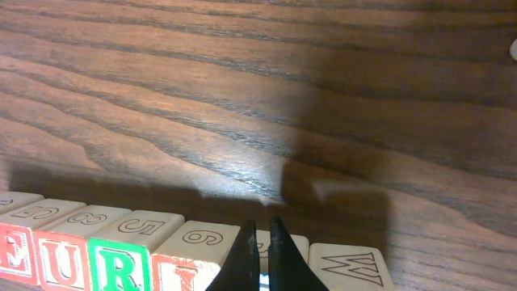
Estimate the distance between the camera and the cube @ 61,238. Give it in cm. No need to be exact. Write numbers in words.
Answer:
eleven centimetres
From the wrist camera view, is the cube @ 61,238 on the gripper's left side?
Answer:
yes
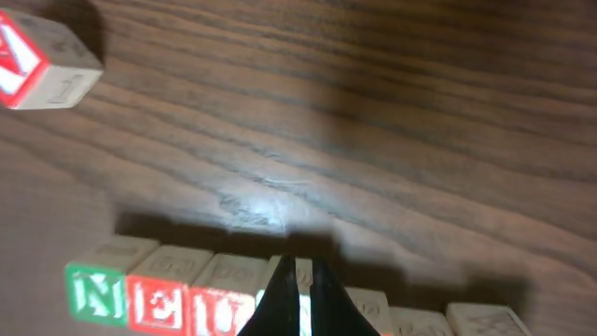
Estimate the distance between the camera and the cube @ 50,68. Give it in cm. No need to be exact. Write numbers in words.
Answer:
twelve centimetres
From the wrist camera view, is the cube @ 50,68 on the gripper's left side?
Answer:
yes
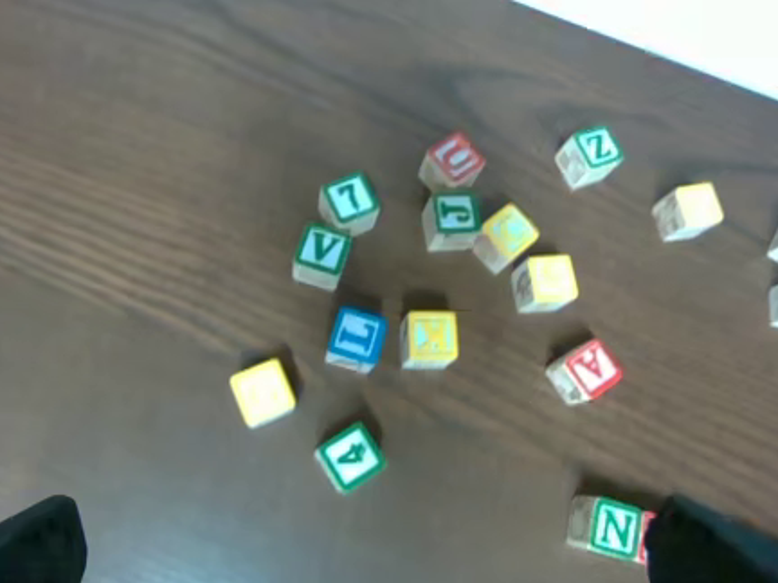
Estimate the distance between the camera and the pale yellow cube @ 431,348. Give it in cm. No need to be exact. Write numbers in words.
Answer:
thirty-six centimetres
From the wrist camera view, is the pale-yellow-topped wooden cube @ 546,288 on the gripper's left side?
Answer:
no
